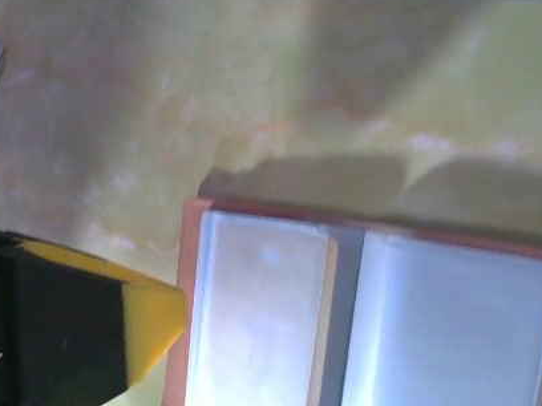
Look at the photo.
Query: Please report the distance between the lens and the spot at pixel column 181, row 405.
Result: By my estimate, the spot at pixel column 181, row 405 is 0.231 m from the camera.
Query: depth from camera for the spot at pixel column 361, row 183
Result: The depth of the spot at pixel column 361, row 183 is 0.198 m.
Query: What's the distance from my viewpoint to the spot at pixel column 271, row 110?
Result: The picture puts the spot at pixel column 271, row 110 at a depth of 0.216 m.
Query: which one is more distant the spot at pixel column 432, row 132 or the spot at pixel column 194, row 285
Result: Ranking the spot at pixel column 432, row 132 and the spot at pixel column 194, row 285 by depth, the farther comes out as the spot at pixel column 194, row 285.
